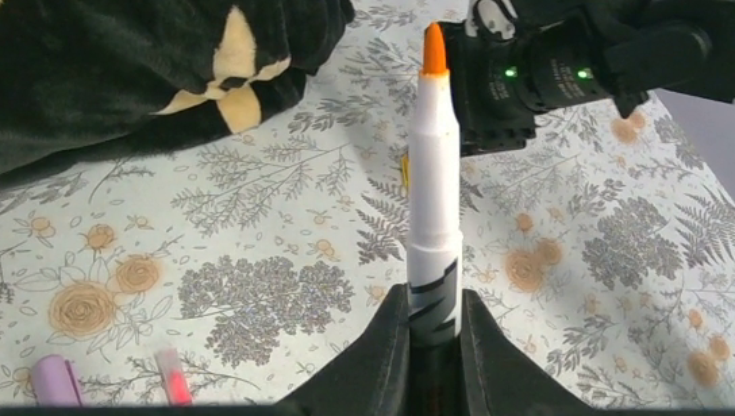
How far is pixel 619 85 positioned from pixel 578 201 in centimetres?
30.1

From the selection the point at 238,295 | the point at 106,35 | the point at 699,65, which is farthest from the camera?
the point at 238,295

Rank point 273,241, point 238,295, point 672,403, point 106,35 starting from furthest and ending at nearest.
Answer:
point 672,403 > point 273,241 > point 238,295 > point 106,35

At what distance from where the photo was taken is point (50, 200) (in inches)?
17.89

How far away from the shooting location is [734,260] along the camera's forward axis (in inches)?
25.64

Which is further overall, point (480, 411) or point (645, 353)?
point (645, 353)

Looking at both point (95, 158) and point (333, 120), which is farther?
point (333, 120)

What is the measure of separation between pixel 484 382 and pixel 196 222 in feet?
1.385

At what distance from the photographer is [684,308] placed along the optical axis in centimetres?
58.6

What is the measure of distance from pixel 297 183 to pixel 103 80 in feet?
0.582

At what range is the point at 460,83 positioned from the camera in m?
0.427

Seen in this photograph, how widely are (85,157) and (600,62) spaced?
1.248 feet

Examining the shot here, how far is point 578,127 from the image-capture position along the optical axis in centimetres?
67.9

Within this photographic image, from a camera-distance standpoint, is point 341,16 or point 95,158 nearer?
point 95,158

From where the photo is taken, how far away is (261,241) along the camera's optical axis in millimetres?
486

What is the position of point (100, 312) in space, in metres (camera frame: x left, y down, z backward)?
(0.181, 0.072, -0.425)

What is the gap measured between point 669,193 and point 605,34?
42.3 centimetres

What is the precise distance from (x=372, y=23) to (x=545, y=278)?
0.338 metres

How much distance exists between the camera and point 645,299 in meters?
0.577

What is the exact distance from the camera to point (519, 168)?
0.615m

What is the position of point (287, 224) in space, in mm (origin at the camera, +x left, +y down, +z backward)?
(65, 14, -501)

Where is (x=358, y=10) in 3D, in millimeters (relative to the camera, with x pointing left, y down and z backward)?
(7, -220, -660)

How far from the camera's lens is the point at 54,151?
1.390ft
